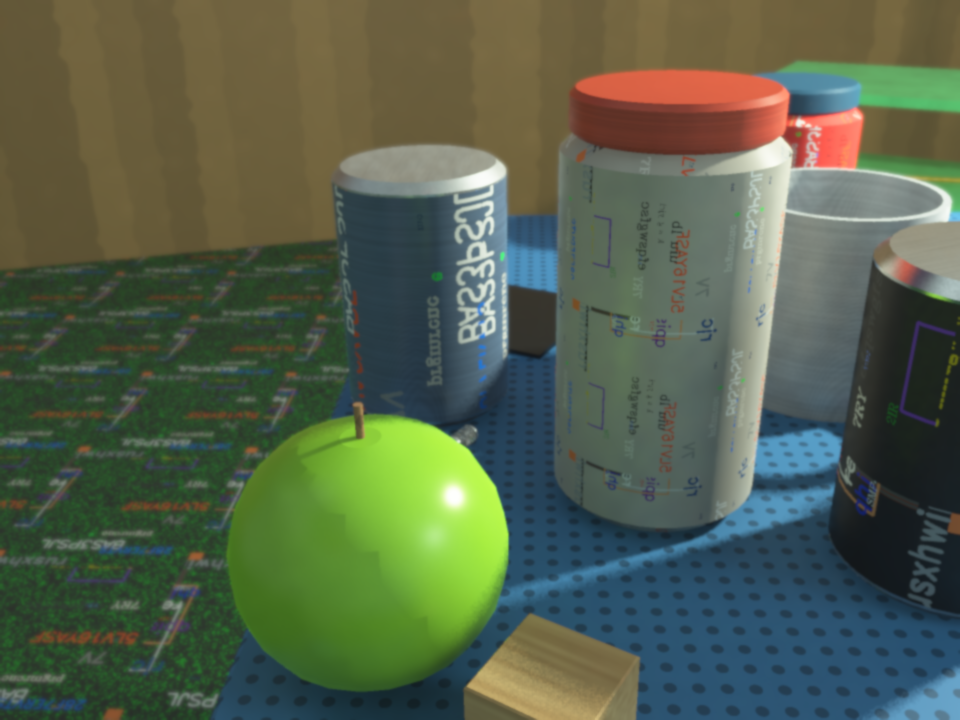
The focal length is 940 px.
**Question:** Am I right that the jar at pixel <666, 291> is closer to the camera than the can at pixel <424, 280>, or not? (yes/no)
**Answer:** yes

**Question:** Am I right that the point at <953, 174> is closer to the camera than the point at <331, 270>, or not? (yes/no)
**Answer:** yes

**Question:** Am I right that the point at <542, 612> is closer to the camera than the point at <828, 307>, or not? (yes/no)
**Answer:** yes

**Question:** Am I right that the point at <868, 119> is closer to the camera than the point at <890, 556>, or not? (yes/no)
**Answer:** no

